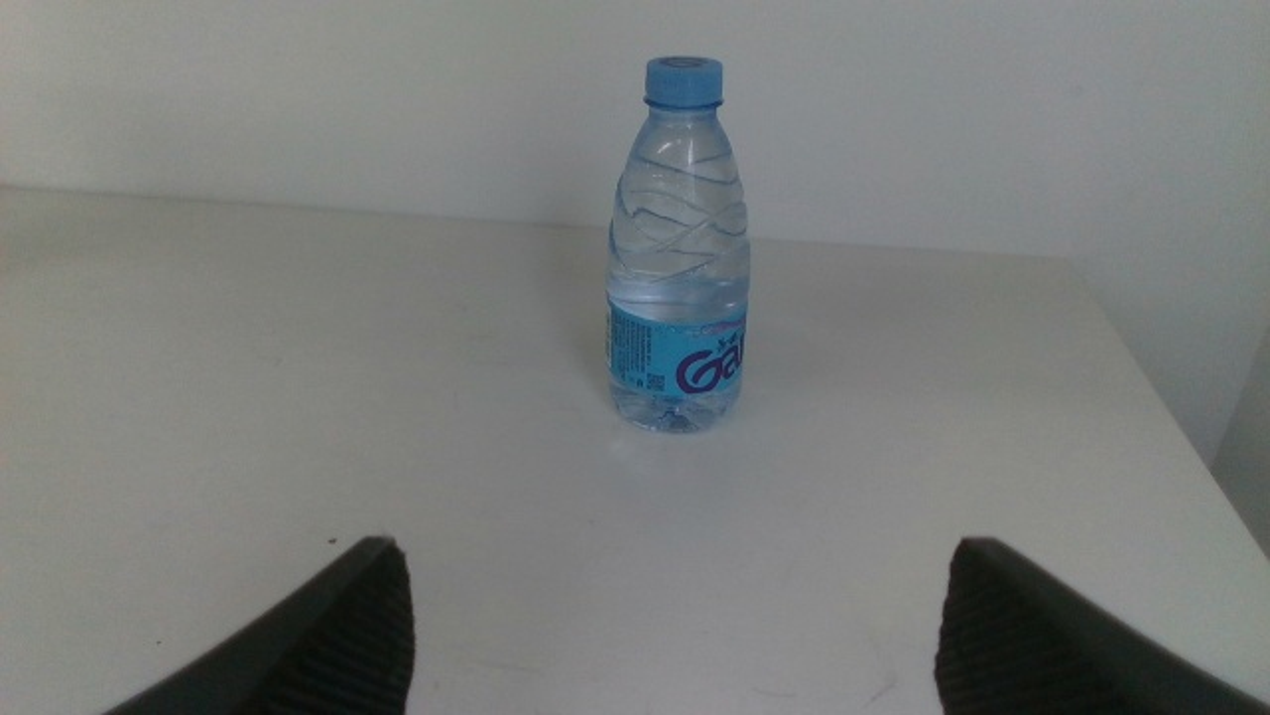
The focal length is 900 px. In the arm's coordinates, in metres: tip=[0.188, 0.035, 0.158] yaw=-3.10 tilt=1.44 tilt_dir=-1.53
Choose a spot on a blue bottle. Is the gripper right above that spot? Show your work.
Blue bottle: pixel (681, 251)
Spot straight below the gripper: below the picture
Offset right in the picture ≈ 0.013 m
Offset up in the picture ≈ 0.265 m
Picture right, in the arm's axes = (cos(yaw), sin(yaw)) = (cos(-3.10), sin(-3.10)) = (-0.999, -0.042)
Picture up, in the arm's axes = (-sin(yaw), cos(yaw)) = (0.042, -0.999)
Move = offset right × picture right + offset up × picture up = 0.013 × (-0.999, -0.042) + 0.265 × (0.042, -0.999) = (-0.002, -0.265) m
Goal = tip + move = (0.188, 0.035) + (-0.002, -0.265) = (0.186, -0.230) m
Distance to move = √((-0.002)² + (-0.265)²) = 0.265 m
Lined up (within 0.02 m)? 0.265 ≥ 0.02, so no
